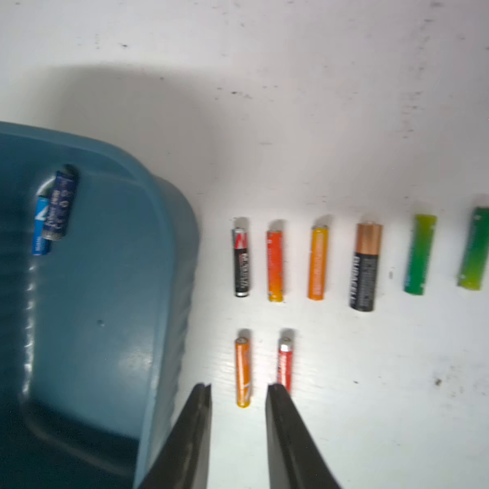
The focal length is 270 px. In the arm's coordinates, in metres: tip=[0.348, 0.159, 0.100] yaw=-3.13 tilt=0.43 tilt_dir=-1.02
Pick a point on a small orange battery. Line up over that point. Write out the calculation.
Small orange battery: pixel (243, 368)
Going straight down, the gripper lands at: (263, 310)
Offset right in the image ≈ -0.011 m
Offset up in the image ≈ -0.036 m
Image right, in the arm's axes = (cos(yaw), sin(yaw)) = (cos(-3.13), sin(-3.13)) = (-1.000, -0.012)
Image up, in the arm's axes = (-sin(yaw), cos(yaw)) = (0.012, -1.000)
Move = offset right × image right + offset up × image up = -0.011 × (-1.000, -0.012) + (-0.036) × (0.012, -1.000) = (0.011, 0.036) m
Goal = tip + move = (0.348, 0.159) + (0.011, 0.036) = (0.359, 0.195) m
Length of the move = √(0.011² + 0.036²) = 0.038 m
Already lined up (within 0.02 m)? 0.038 ≥ 0.02, so no
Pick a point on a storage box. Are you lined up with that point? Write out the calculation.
Storage box: pixel (9, 338)
Going straight down, the gripper lands at: (263, 310)
Offset right in the image ≈ -0.202 m
Offset up in the image ≈ -0.036 m
Image right, in the arm's axes = (cos(yaw), sin(yaw)) = (cos(-3.13), sin(-3.13)) = (-1.000, -0.012)
Image up, in the arm's axes = (-sin(yaw), cos(yaw)) = (0.012, -1.000)
Move = offset right × image right + offset up × image up = -0.202 × (-1.000, -0.012) + (-0.036) × (0.012, -1.000) = (0.202, 0.038) m
Goal = tip + move = (0.348, 0.159) + (0.202, 0.038) = (0.550, 0.197) m
Length of the move = √(0.202² + 0.038²) = 0.206 m
Lined up (within 0.02 m)? 0.206 ≥ 0.02, so no
